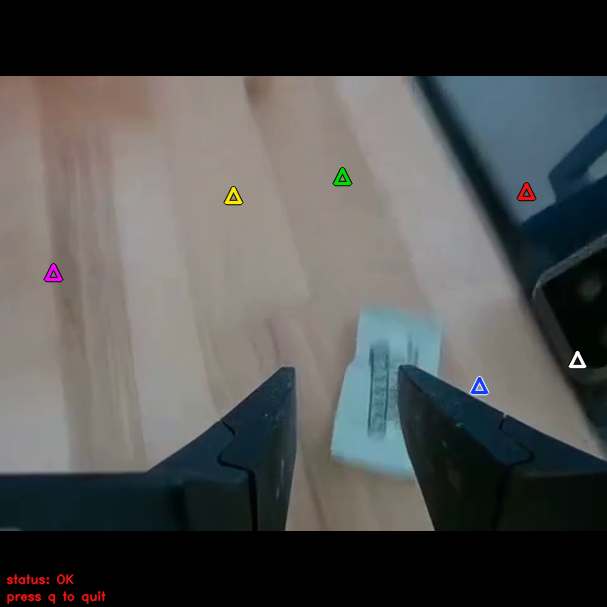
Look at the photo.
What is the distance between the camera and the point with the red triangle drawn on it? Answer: around 21.2 centimetres
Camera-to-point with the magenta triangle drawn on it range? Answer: around 15.7 centimetres
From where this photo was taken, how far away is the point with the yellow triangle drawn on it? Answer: around 18.4 centimetres
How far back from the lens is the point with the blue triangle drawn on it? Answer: around 16.2 centimetres
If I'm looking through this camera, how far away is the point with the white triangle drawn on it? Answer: around 15.5 centimetres
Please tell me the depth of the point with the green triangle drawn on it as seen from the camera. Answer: around 19.8 centimetres
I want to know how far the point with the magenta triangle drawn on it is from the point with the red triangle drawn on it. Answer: around 22.4 centimetres
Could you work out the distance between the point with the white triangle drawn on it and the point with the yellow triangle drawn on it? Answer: around 15.6 centimetres
